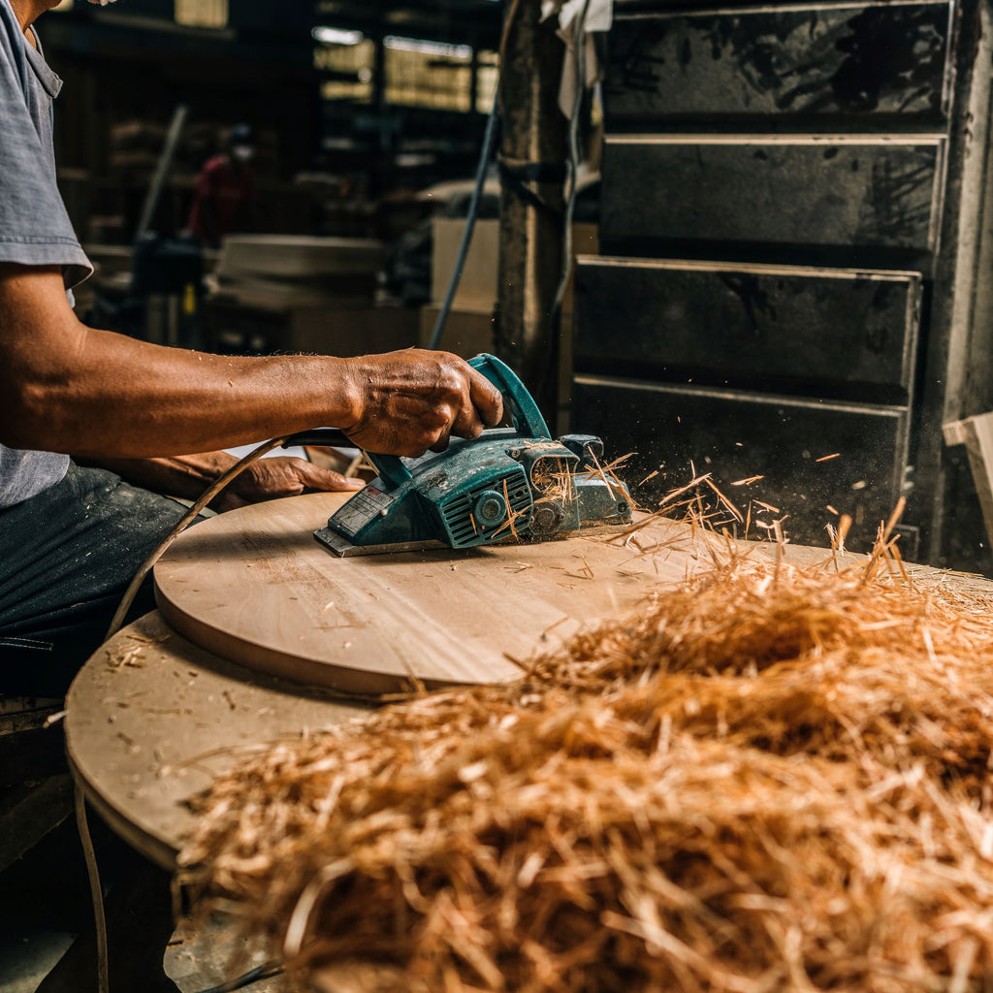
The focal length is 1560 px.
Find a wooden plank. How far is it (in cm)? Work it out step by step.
Position in the image: (381, 601)
Endpoints: (159, 592), (679, 577)
Apparent span = sqrt((679 - 159)^2 + (592 - 577)^2) = 520 px
True span: about 47.1 cm
Depth = focal length * true span / apparent span = 1560 * 47.1 / 520 = 141.3 cm
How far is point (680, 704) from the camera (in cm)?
118.9
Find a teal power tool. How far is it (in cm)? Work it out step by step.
Position in the image: (483, 486)
Endpoints: (316, 533), (598, 462)
Apparent span = sqrt((598 - 316)^2 + (533 - 462)^2) = 291 px
True span: about 28.9 cm
Depth = focal length * true span / apparent span = 1560 * 28.9 / 291 = 154.9 cm
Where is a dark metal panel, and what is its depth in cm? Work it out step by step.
Position in the image: (749, 325)
Endpoints: (576, 310), (915, 336)
Apparent span = sqrt((915 - 576)^2 + (336 - 310)^2) = 340 px
True span: about 46.4 cm
Depth = focal length * true span / apparent span = 1560 * 46.4 / 340 = 212.9 cm
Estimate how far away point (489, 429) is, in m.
1.618
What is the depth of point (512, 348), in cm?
242.2
